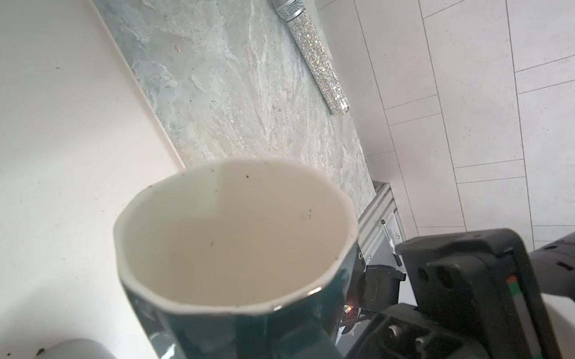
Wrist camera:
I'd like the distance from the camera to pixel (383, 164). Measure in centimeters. Roughly 75.2 centimeters
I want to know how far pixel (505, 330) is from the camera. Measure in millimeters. Roughly 103 millimeters
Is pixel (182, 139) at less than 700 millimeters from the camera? Yes
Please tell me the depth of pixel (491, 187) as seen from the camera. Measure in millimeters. Roughly 620 millimeters
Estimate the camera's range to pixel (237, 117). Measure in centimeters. Roughly 45.7 centimeters
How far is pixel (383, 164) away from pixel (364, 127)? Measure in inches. Roughly 3.9 inches
